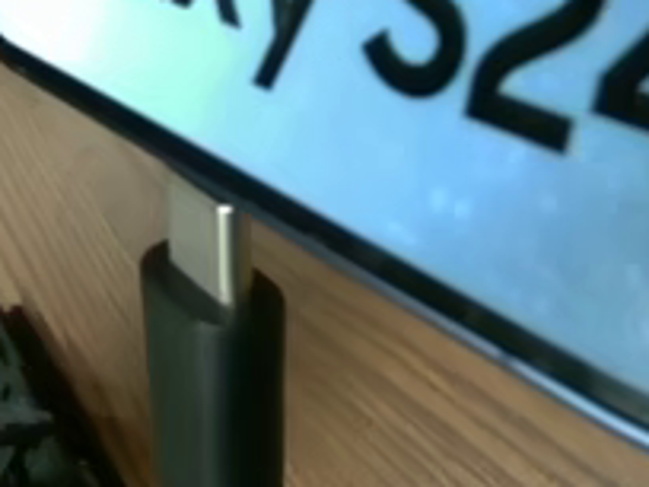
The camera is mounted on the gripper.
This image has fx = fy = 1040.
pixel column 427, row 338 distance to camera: 0.396 m
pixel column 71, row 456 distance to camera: 0.500 m
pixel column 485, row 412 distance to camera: 0.376 m
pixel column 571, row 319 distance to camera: 0.043 m
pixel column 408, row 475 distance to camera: 0.394 m
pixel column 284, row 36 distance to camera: 0.055 m
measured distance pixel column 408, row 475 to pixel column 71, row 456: 0.188 m
